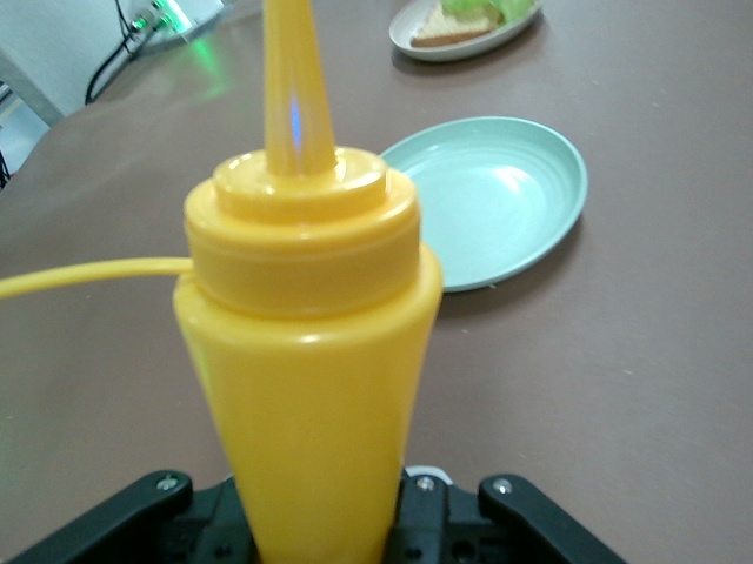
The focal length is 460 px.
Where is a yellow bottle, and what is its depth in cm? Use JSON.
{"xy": [307, 302], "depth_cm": 6.3}
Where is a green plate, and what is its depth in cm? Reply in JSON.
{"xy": [500, 181], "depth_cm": 39.3}
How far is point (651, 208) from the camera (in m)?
0.334
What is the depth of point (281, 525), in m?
0.084
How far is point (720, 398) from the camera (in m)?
0.244
